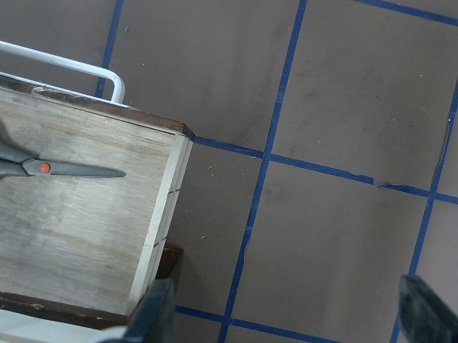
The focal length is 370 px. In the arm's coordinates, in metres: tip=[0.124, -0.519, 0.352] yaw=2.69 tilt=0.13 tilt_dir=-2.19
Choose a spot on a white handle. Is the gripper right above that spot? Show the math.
White handle: pixel (13, 48)
Spot straight below the gripper: (262, 200)
Error right in the image ≈ -0.248 m
Error up in the image ≈ 0.171 m
Image right, in the arm's axes = (cos(yaw), sin(yaw)) = (cos(2.69), sin(2.69)) = (-0.900, 0.436)
Image up, in the arm's axes = (-sin(yaw), cos(yaw)) = (-0.436, -0.900)
Move = error right × image right + error up × image up = -0.248 × (-0.900, 0.436) + 0.171 × (-0.436, -0.900) = (0.149, -0.262) m
Target = tip + move = (0.124, -0.519) + (0.149, -0.262) = (0.273, -0.781) m
Distance to move = √(0.149² + (-0.262)²) = 0.301 m
Lined up (within 0.02 m)? 0.301 ≥ 0.02, so no
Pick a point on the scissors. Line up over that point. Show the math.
Scissors: pixel (17, 163)
Spot straight below the gripper: (262, 200)
Error right in the image ≈ -0.259 m
Error up in the image ≈ 0.057 m
Image right, in the arm's axes = (cos(yaw), sin(yaw)) = (cos(2.69), sin(2.69)) = (-0.900, 0.436)
Image up, in the arm's axes = (-sin(yaw), cos(yaw)) = (-0.436, -0.900)
Move = error right × image right + error up × image up = -0.259 × (-0.900, 0.436) + 0.057 × (-0.436, -0.900) = (0.208, -0.164) m
Target = tip + move = (0.124, -0.519) + (0.208, -0.164) = (0.332, -0.683) m
Distance to move = √(0.208² + (-0.164)²) = 0.265 m
Lined up before moving (within 0.02 m)? 0.265 ≥ 0.02, so no
